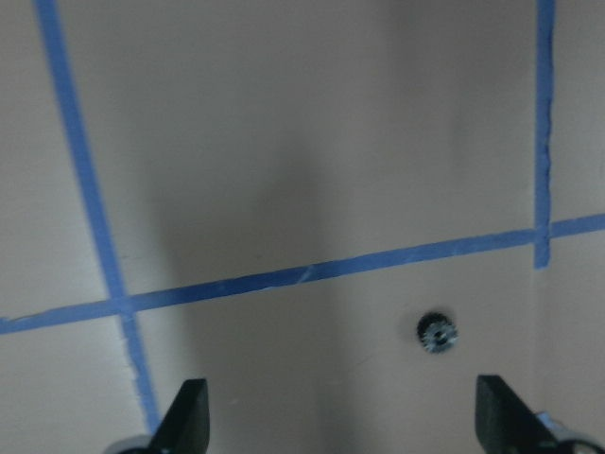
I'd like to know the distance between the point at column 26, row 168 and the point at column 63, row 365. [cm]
~11.3 centimeters
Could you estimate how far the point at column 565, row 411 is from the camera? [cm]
I'd estimate 28.7 centimeters.
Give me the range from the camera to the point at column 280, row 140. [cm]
Somewhere near 22.9 centimeters.
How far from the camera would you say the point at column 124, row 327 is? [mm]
248 millimeters or so.
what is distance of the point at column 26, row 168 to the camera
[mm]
I'd say 222 millimeters.
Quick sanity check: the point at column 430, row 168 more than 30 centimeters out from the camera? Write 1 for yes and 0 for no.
0
